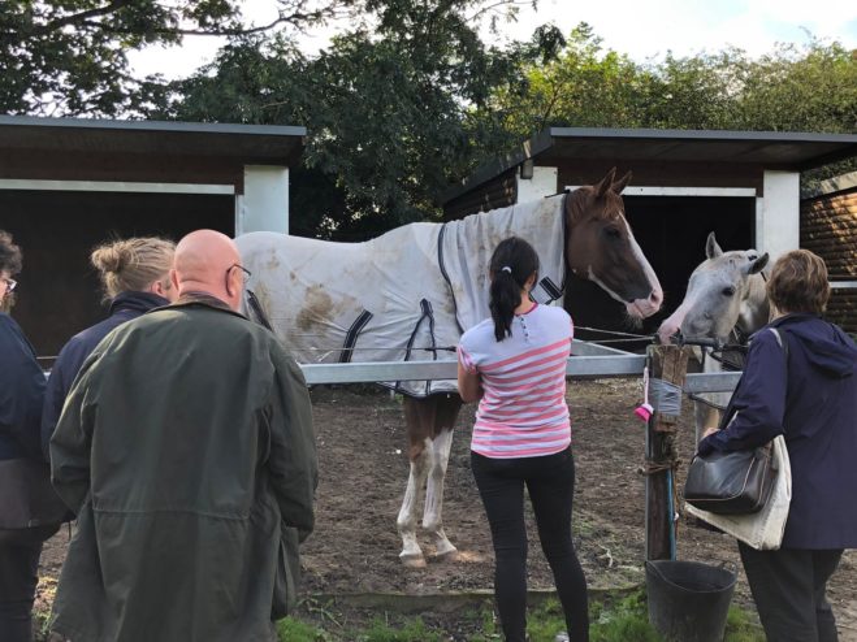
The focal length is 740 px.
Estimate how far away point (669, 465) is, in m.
3.27
